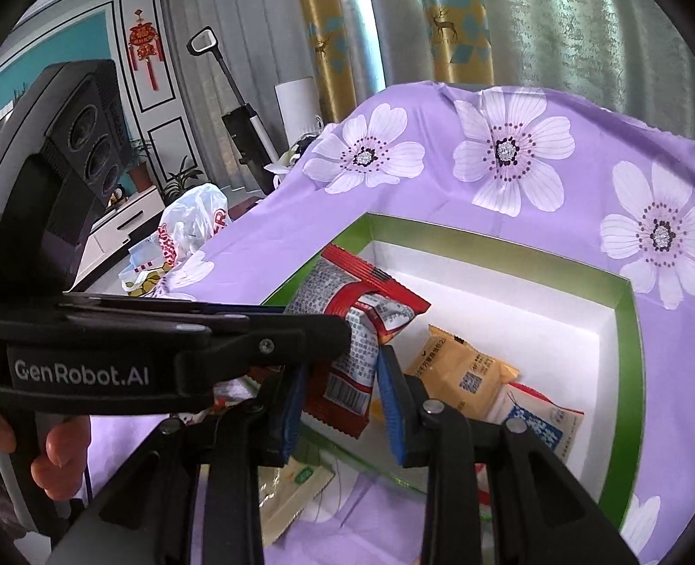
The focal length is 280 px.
> Distance from camera to the surface at (549, 214): does it exceed 50 cm?
no
> Which lies at the greater depth: the surface at (115, 219) or the surface at (251, 223)?
the surface at (115, 219)
> Compute the depth of the surface at (316, 453) in camera coordinates.
around 17.1 cm
> Is the surface at (342, 160) set back farther from the camera than the surface at (486, 137)?
yes
> Along the viewing direction, how far away is the surface at (355, 377)?
around 11.5 cm
> If I drew a straight line from the surface at (316, 453) to the surface at (115, 219), how long would it be?
around 207.1 cm
